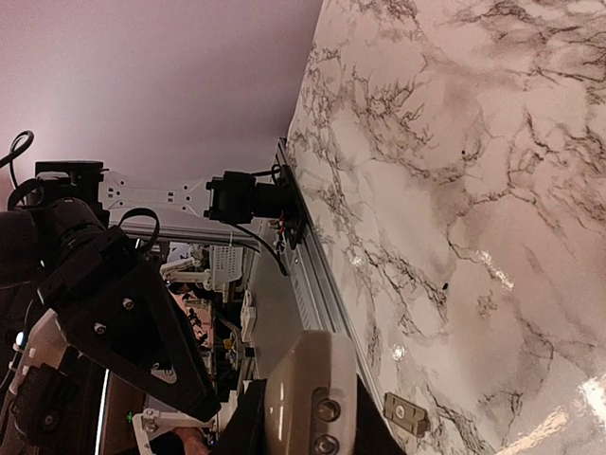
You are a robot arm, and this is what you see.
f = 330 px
Input: please estimate depth for pixel 359,23
(in m) Round it.
Output: Roughly 0.36 metres
Input: Pick the nearer of pixel 301,152 and pixel 537,99.
Output: Pixel 537,99
Input: What's the depth of pixel 298,381 in this frame? (in m) Round it.
Output: Roughly 0.07 metres
Input: What is the Euclidean distance between pixel 335,402 and pixel 359,23? (in m) Round it.
Output: Roughly 0.43 metres
